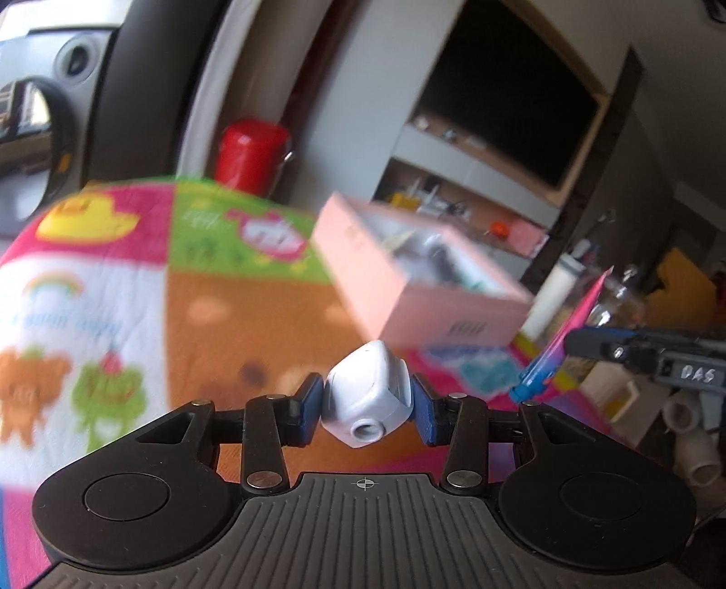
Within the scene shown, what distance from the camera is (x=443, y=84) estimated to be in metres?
1.62

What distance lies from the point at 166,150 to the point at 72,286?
1.01 m

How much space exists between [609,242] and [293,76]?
387.5cm

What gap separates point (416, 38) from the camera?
134.1 cm

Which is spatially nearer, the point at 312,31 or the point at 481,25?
the point at 312,31

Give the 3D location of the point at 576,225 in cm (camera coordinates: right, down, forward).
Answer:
(206.8, -72.0, 278.2)

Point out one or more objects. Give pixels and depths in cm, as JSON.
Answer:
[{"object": "white charger plug", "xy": [365, 399], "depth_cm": 12.0}]

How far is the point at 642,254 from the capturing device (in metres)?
3.91

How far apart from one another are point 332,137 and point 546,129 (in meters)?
1.67

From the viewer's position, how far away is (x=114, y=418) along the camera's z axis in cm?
13.3

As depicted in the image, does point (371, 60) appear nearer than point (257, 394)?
No

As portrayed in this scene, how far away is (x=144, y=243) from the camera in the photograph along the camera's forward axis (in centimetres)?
26.8

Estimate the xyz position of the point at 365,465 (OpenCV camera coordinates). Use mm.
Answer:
(1, 97, 181)

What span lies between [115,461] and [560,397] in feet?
1.35

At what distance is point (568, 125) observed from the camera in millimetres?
2069

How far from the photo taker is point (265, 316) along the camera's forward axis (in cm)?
26.1

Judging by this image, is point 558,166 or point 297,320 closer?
point 297,320

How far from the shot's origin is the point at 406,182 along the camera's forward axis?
7.082ft
